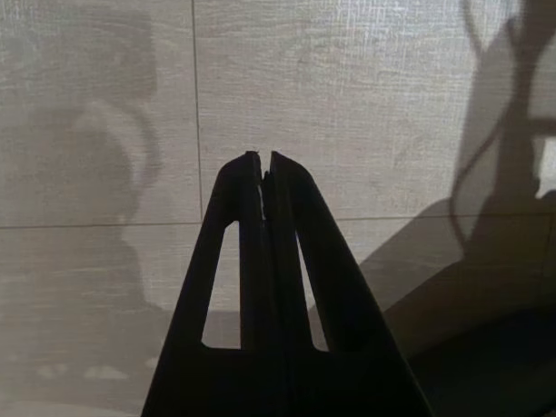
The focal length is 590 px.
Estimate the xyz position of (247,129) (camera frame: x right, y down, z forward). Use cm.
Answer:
(-2.4, -6.0, 44.8)

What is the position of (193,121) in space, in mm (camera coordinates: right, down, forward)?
(-64, -66, 442)

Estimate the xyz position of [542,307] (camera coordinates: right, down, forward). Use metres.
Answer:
(0.223, 0.084, 0.533)

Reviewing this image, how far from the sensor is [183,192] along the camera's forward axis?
46.2cm

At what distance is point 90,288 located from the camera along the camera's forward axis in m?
0.49

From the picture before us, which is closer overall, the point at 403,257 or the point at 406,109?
the point at 406,109

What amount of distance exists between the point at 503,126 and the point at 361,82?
115mm

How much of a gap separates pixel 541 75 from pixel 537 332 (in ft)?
0.67

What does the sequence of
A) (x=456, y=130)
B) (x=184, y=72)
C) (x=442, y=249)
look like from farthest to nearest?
(x=442, y=249)
(x=456, y=130)
(x=184, y=72)

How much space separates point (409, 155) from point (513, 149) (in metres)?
0.08

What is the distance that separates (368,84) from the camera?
44.4 cm

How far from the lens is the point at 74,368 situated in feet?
1.70

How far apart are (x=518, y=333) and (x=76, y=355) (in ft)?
1.23

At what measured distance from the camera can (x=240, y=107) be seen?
0.44 m

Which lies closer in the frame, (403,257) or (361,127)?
(361,127)

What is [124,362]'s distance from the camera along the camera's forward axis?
20.42 inches

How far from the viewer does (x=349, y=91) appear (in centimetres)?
44.4

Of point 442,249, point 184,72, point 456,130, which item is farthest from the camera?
point 442,249

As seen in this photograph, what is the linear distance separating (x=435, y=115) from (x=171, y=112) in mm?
198

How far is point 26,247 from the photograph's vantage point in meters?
0.47

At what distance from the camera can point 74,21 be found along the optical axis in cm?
40.5

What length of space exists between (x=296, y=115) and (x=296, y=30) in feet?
0.20
